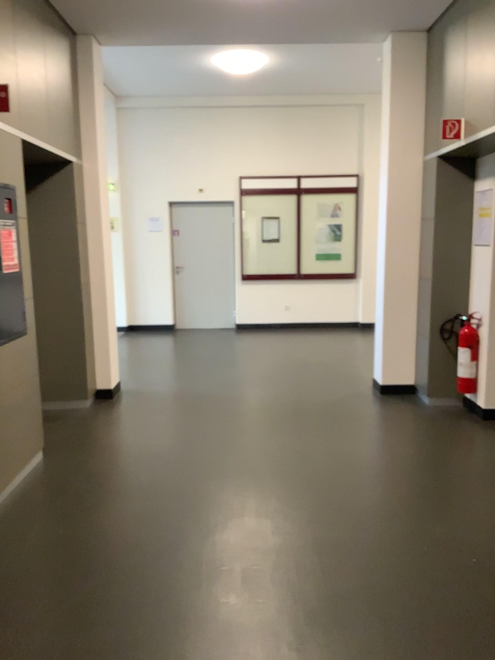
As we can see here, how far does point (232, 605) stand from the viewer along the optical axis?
7.27 ft

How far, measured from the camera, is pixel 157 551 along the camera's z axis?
259 centimetres

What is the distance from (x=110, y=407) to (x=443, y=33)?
4.01 m

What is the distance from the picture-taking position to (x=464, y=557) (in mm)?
2531

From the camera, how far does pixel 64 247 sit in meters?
4.59

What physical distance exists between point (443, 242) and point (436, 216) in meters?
0.22

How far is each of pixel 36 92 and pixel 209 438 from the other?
268 cm

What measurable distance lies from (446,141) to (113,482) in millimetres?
3297

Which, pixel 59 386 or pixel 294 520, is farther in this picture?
pixel 59 386

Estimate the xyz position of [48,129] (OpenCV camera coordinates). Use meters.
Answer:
(-1.45, -1.44, 4.02)

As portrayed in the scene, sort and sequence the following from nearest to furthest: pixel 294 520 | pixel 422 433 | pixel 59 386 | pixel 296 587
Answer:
pixel 296 587 < pixel 294 520 < pixel 422 433 < pixel 59 386

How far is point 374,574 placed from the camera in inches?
94.6

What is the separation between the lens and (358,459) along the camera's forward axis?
12.0 ft

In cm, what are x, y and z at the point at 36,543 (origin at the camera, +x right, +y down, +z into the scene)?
(-102, 103, 265)

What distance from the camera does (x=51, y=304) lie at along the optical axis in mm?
4562

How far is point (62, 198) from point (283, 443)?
8.79 feet

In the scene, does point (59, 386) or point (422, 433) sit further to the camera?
point (59, 386)

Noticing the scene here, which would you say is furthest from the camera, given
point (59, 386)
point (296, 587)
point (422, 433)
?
point (59, 386)

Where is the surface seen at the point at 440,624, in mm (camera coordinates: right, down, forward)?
(732, 1126, 2111)

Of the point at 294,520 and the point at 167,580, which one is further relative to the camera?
the point at 294,520

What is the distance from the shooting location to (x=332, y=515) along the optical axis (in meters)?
2.91

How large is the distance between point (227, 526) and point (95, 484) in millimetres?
941

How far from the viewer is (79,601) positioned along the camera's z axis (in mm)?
2254
